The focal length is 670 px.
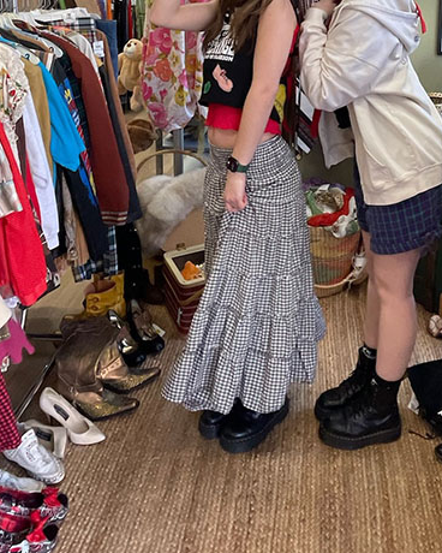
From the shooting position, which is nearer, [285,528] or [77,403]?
[285,528]

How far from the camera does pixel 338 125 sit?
1.87m

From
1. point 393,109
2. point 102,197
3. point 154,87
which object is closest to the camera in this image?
point 393,109

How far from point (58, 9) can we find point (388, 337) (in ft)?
5.59

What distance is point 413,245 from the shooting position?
1801 millimetres

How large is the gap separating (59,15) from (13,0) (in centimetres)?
32

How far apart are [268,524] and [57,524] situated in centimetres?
53

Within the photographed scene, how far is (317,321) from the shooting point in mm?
2104

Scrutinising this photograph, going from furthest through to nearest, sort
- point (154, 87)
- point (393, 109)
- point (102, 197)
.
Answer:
1. point (154, 87)
2. point (102, 197)
3. point (393, 109)

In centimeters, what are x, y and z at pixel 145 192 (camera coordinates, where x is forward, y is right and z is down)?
(280, -30, -35)

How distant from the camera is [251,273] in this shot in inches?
75.2

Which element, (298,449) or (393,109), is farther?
(298,449)

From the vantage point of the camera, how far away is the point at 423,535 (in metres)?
1.79

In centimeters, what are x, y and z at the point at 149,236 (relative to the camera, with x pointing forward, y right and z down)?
(279, -28, -17)

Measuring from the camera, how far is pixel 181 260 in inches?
107

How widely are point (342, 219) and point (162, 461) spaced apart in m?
1.29

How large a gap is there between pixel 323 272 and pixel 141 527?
140 centimetres

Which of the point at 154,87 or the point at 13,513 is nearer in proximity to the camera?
the point at 13,513

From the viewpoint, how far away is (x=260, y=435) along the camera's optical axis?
6.90 feet

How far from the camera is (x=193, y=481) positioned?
6.59 feet

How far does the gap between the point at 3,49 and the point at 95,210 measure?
1.63ft

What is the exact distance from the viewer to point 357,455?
6.79 feet

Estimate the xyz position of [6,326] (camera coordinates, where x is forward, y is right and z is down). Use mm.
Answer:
(1533, -450, 95)
